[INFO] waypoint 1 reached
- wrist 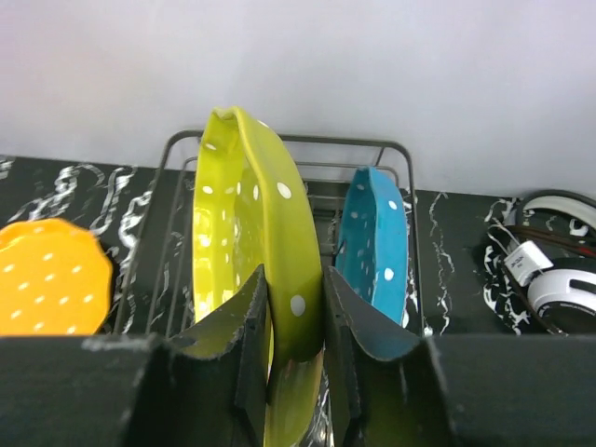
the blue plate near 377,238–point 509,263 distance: 24.7 centimeters.
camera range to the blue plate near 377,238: 24.7 centimeters.
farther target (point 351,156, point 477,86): Point 351,156.
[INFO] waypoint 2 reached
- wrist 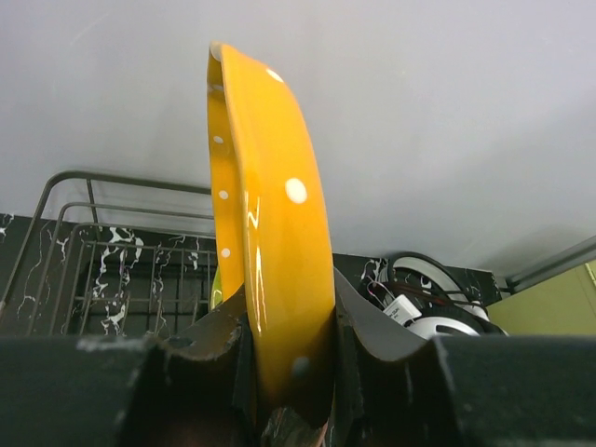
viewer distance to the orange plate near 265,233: 9.3 centimeters.
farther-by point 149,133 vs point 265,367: 21.1 centimeters.
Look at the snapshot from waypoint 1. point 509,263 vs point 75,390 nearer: Point 75,390.
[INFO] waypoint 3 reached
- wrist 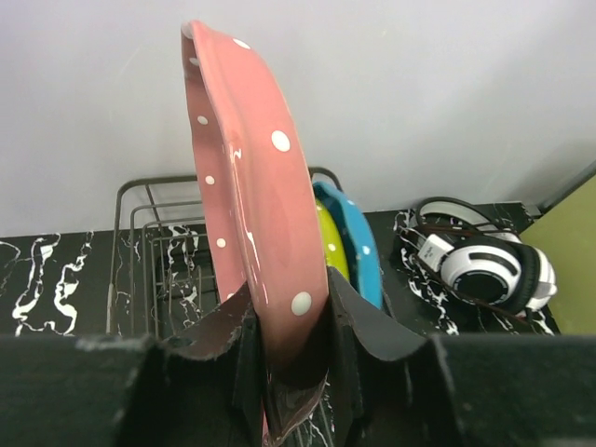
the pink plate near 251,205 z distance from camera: 10.2 centimeters.
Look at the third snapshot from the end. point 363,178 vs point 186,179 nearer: Point 363,178.
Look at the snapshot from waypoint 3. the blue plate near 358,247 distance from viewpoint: 30.2 centimeters.
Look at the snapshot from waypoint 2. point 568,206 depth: 46.6 centimeters.
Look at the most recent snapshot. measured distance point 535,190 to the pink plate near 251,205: 68.1 centimeters.
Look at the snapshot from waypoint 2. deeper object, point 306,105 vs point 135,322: Point 135,322.
